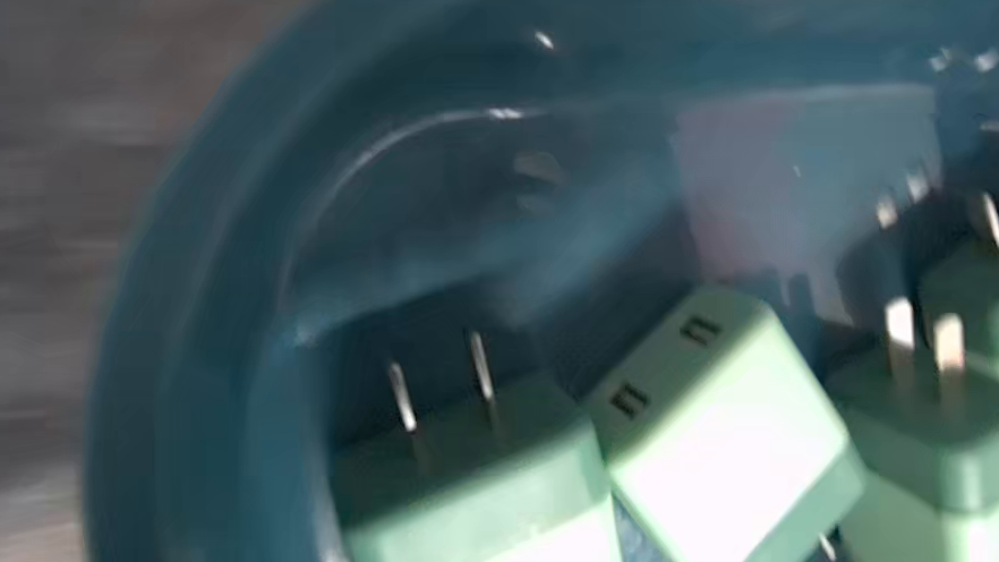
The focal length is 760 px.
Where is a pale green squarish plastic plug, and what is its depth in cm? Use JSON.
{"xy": [728, 451], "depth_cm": 13.9}
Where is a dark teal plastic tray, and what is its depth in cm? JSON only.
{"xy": [743, 98], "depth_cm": 14.7}
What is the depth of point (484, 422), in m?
0.13
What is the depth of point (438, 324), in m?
0.13
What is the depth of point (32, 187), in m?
0.10
